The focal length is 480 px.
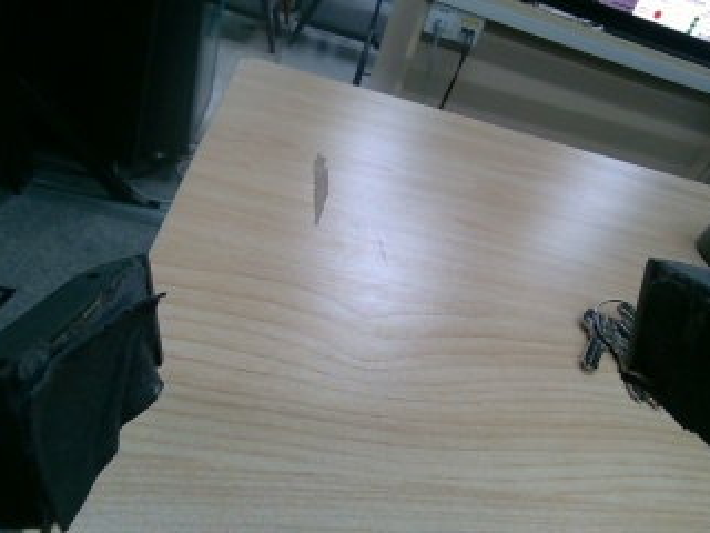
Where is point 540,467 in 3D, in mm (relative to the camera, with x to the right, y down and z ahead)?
(63, 68, 164)

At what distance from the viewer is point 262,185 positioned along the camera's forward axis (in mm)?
266

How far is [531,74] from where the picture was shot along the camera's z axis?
1453mm

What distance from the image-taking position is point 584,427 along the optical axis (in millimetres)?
186

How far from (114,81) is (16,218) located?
0.46 metres

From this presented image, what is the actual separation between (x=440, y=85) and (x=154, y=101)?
85.4 cm

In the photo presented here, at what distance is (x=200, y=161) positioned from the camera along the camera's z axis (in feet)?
0.88

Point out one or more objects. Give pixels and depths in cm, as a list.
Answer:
- dark scuff (318,187): 28.2 cm
- keys (604,332): 24.2 cm

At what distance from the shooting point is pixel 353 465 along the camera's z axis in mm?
144

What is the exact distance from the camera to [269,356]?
0.554 feet

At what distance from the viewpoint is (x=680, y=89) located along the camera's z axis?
1.45 m

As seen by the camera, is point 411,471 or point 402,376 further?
point 402,376

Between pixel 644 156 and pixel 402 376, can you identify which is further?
pixel 644 156

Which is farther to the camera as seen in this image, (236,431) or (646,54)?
(646,54)

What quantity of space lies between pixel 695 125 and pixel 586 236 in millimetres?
1518

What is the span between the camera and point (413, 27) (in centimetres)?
145.3

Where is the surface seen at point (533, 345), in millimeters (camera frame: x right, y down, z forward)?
(81, 36, 219)

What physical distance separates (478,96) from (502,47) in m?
0.15
